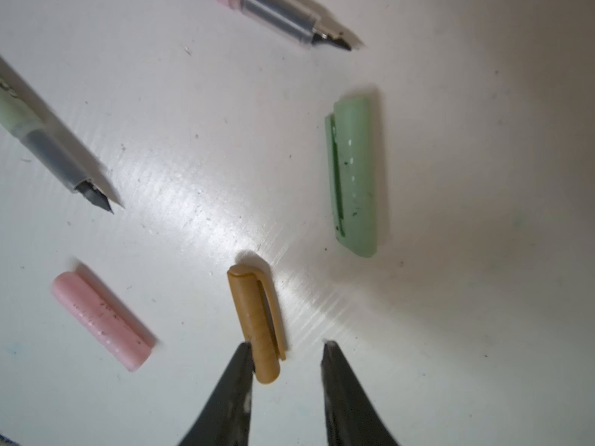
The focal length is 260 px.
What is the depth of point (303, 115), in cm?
10.1
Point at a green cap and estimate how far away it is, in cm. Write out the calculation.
Location: (350, 120)
Opposite edges: (329, 179), (374, 176)
Size in pixels = √((374 - 329)² + (179 - 176)²) = 45 px
Physical size ≈ 1.6 cm
Depth = focal length · physical size / size in pixels = 260 · 1.6 / 45 = 9.2 cm
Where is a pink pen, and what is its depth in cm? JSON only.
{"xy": [271, 7], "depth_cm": 8.6}
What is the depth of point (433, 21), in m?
0.089
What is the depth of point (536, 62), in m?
0.090
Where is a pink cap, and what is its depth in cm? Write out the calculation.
Location: (81, 301)
Opposite edges: (57, 277), (143, 362)
Size in pixels = √((143 - 57)² + (362 - 277)²) = 121 px
Physical size ≈ 5.7 cm
Depth = focal length · physical size / size in pixels = 260 · 5.7 / 121 = 12.2 cm
